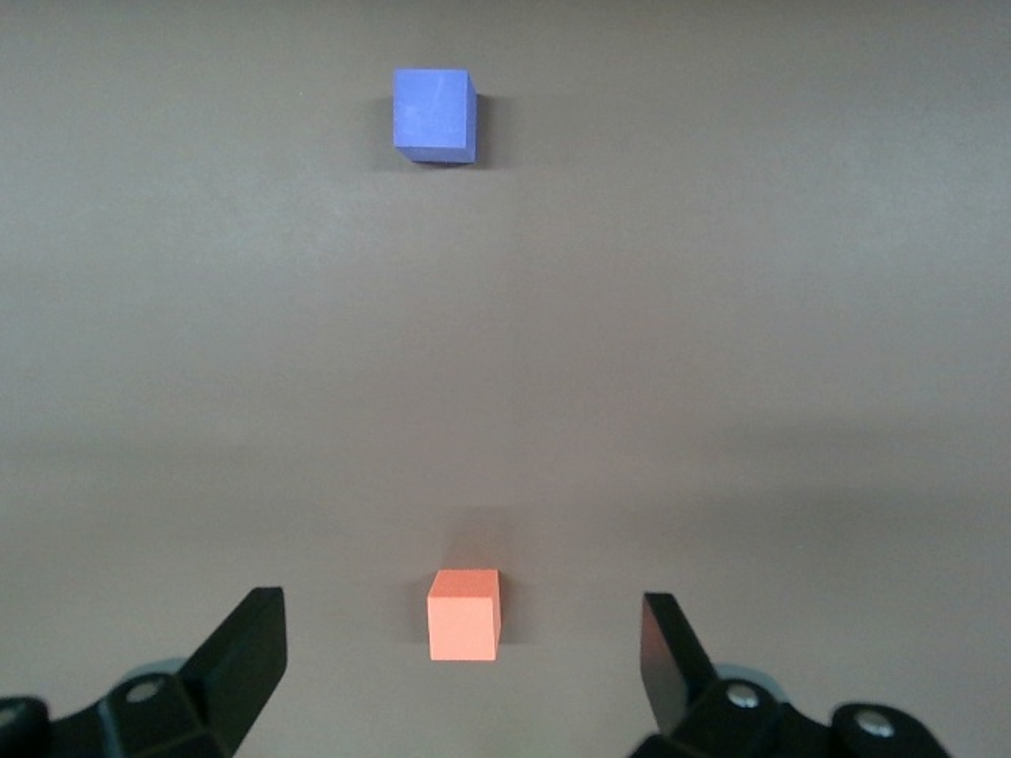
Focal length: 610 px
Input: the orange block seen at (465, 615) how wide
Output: 64 millimetres
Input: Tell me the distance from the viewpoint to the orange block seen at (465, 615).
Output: 551 millimetres
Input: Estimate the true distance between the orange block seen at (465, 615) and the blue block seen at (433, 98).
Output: 441 millimetres
